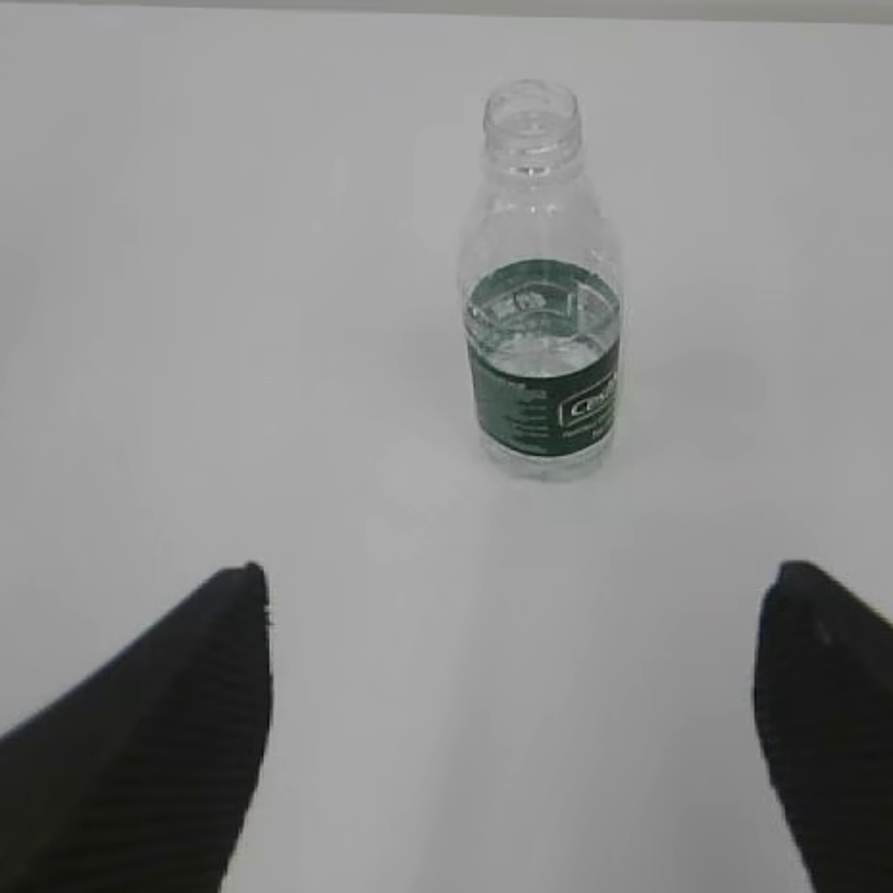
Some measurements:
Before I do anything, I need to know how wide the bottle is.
6 cm
